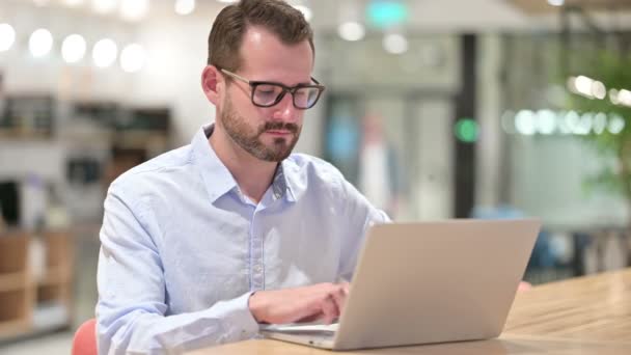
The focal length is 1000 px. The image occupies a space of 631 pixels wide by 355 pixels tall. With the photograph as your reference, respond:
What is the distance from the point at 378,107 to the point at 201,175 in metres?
10.5

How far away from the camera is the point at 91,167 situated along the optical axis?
10.4m

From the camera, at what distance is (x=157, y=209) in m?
2.01

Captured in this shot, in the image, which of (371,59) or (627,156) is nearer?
(627,156)

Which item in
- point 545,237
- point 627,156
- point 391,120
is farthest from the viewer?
point 391,120

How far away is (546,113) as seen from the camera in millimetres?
11719

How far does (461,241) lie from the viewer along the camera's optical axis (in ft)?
5.27

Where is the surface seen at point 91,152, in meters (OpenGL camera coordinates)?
(-2.35, 0.27, -10.52)

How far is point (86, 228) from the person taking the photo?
888 cm

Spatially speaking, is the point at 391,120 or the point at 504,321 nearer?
the point at 504,321

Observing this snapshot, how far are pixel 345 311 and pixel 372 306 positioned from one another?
59mm

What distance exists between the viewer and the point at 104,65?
384 inches

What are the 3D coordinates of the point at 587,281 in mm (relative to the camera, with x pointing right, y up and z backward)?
(760, -291, -2789)

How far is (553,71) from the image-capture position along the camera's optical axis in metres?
11.5

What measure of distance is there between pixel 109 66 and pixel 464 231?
32.8 ft

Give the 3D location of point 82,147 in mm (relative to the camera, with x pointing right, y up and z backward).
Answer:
(-2417, 307, -10375)

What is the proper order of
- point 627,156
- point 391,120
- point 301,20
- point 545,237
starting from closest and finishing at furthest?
point 301,20 < point 627,156 < point 545,237 < point 391,120

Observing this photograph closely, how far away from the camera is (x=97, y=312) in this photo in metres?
1.86

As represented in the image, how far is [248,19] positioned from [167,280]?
55cm

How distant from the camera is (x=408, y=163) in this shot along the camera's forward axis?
12.4 meters

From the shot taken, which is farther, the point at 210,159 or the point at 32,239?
the point at 32,239

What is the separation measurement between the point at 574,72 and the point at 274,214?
605cm

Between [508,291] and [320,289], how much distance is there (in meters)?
0.35
